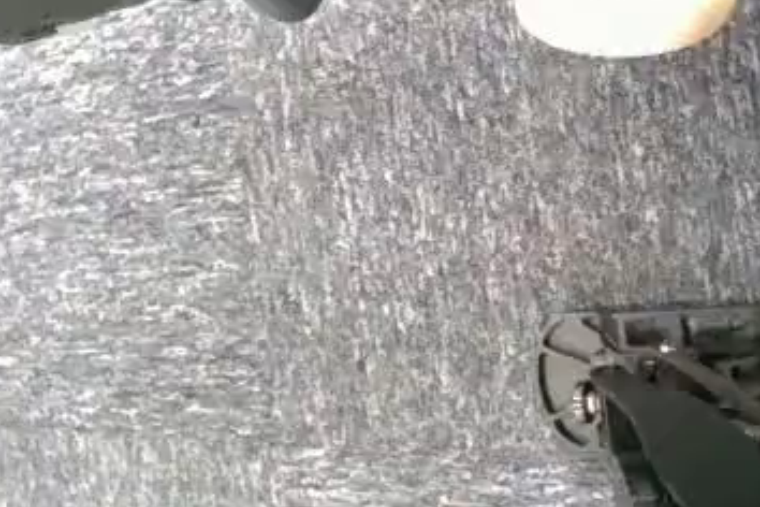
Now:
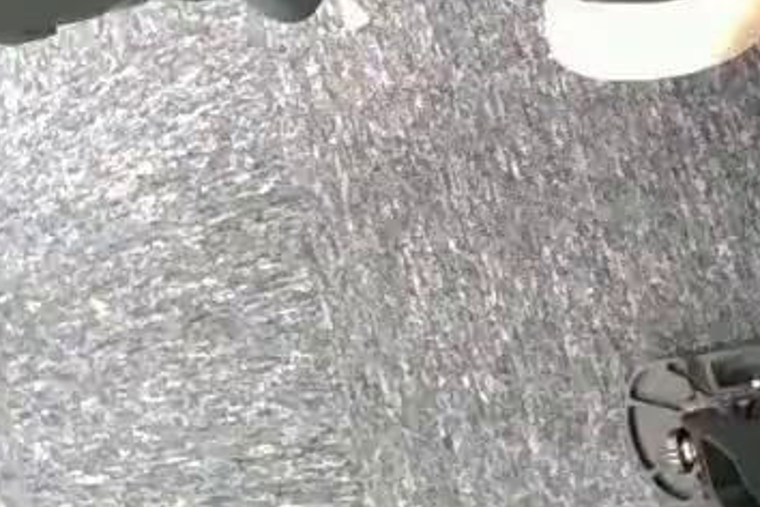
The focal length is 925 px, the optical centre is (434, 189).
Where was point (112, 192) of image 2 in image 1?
[45, 76]
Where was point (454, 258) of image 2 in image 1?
[388, 189]
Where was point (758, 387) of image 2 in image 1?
[666, 352]
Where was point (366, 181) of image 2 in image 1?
[309, 101]
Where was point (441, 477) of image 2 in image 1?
[350, 398]
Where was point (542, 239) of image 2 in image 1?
[477, 182]
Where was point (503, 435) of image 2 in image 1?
[416, 364]
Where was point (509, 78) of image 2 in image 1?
[466, 19]
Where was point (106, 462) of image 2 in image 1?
[15, 346]
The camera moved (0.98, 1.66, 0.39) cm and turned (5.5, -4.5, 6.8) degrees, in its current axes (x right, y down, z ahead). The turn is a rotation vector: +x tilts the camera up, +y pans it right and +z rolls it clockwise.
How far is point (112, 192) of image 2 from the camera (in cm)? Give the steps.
In image 1: (45, 76)
Lens distortion: small
Without the rotation = (45, 76) rotated by (-5.5, 4.5, -6.8) degrees = (124, 208)
Parallax in y = 208 - 192 = 16 px
Pixels from centre = 208 - 189 = 19 px
Depth = (focal length × move down - pixels from centre × move ahead) / parallax = (925 × 1.66 - 19 × 0.39) / 16 = (1535.5 - 7.41) / 16 = 1528.09 / 16 = 95.5 cm
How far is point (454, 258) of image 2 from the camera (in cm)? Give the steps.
In image 1: (388, 189)
Lens distortion: small
Without the rotation = (388, 189) rotated by (-5.5, 4.5, -6.8) degrees = (466, 279)
Parallax in y = 279 - 258 = 21 px
Pixels from centre = 279 - 189 = 90 px
Depth = (focal length × move down - pixels from centre × move ahead) / parallax = (925 × 1.66 - 90 × 0.39) / 21 = (1535.5 - 35.1) / 21 = 1500.4 / 21 = 71.4 cm
